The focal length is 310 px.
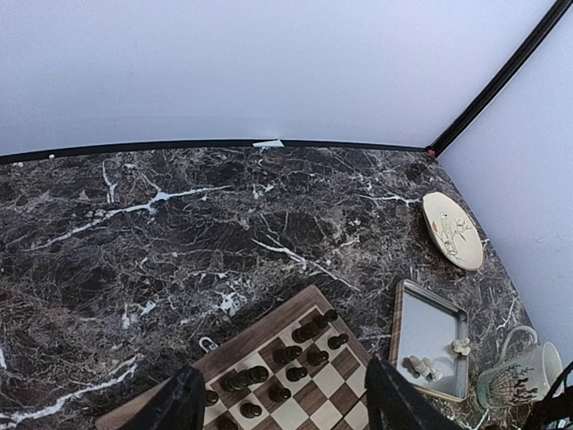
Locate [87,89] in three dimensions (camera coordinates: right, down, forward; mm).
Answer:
(-244, -162, 317)

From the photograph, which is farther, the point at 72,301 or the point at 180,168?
the point at 180,168

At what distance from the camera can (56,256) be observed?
28.0cm

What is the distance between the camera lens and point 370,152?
65.0 cm

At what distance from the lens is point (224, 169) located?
449 millimetres

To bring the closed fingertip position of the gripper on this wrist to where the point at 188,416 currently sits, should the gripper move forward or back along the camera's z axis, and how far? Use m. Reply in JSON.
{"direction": "back", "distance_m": 0.029}

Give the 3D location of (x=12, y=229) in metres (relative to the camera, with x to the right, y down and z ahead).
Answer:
(-0.313, 0.016, 0.267)

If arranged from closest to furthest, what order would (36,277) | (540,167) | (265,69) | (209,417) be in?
(209,417) < (36,277) < (265,69) < (540,167)

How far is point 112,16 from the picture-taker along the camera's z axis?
0.256 meters

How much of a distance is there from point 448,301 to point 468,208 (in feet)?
1.241

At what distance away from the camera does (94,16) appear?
0.805 feet

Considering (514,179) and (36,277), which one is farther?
(514,179)

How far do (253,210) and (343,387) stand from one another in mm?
259

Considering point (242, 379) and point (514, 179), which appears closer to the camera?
point (242, 379)

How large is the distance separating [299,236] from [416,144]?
1.898 feet

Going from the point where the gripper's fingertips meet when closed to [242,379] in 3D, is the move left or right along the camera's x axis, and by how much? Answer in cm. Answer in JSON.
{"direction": "left", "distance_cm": 3.3}

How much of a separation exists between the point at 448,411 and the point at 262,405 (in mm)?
312

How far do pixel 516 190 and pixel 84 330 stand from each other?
0.953 m

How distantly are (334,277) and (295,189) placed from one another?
15.3 centimetres

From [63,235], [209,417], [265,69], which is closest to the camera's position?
[209,417]

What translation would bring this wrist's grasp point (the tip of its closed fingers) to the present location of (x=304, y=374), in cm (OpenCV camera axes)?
(2.3, 10.1, 18.2)

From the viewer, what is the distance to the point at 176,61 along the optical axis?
0.347 metres

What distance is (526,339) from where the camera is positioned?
0.529 meters

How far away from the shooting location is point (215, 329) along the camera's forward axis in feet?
1.033

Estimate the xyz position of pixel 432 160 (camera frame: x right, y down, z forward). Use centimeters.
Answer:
(43.3, -15.5, 78.1)

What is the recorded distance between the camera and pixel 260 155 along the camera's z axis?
1.638ft

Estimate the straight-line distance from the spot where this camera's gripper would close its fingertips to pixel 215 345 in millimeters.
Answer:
237
